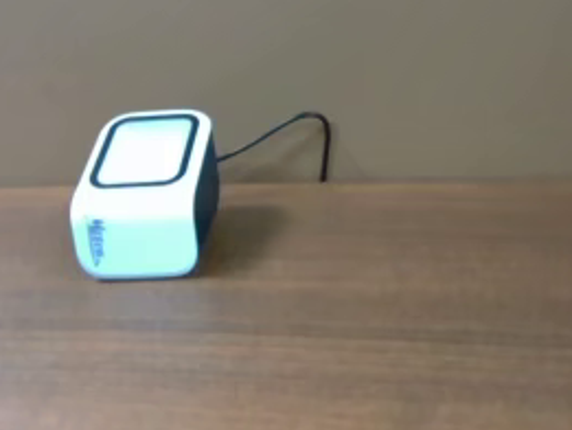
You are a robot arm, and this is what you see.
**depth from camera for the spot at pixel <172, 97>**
25.3 inches

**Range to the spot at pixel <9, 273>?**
21.9 inches

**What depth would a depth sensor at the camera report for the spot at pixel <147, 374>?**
16.6 inches

